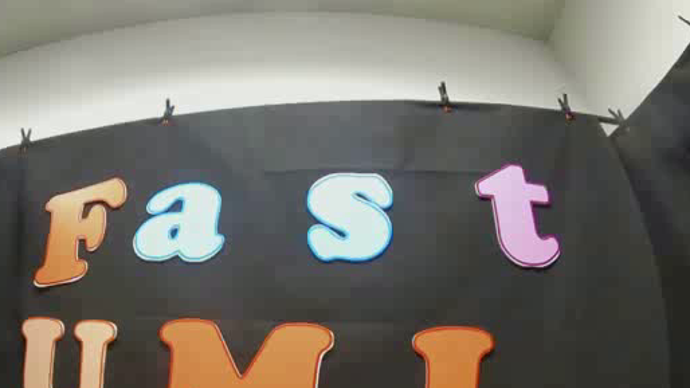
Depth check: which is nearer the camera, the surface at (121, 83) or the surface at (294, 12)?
From the camera's viewpoint, the closer of the surface at (121, 83) and the surface at (294, 12) is the surface at (121, 83).
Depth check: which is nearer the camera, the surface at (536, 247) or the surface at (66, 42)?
From the camera's viewpoint, the closer of the surface at (536, 247) and the surface at (66, 42) is the surface at (536, 247).
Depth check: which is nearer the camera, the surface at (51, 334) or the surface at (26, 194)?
From the camera's viewpoint, the closer of the surface at (51, 334) and the surface at (26, 194) is the surface at (51, 334).
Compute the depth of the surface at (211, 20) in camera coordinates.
The camera sees the surface at (211, 20) at a depth of 2.41 meters.
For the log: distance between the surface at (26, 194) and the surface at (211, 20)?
The real-world distance between the surface at (26, 194) and the surface at (211, 20) is approximately 1.85 meters.
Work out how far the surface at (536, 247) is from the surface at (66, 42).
A string stretched from the surface at (536, 247) to the surface at (66, 42) would measure 2.95 meters.
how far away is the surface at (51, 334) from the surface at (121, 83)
The direct distance between the surface at (121, 83) and the surface at (51, 334) works out to 1.77 meters.
